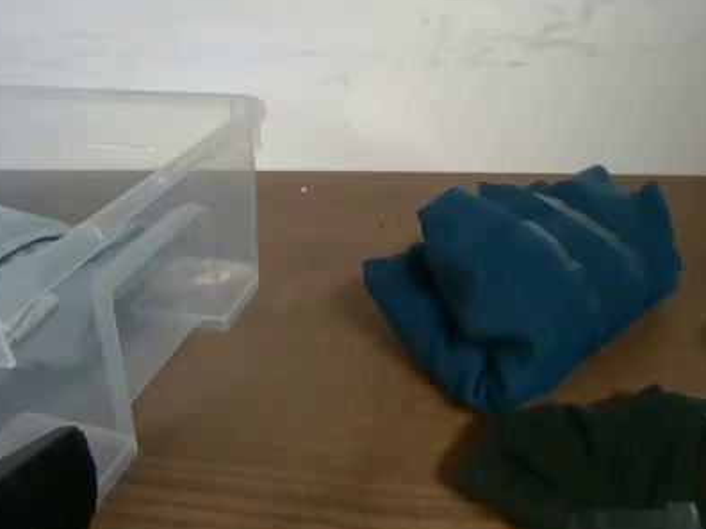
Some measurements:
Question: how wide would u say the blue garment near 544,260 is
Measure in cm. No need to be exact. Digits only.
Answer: 11

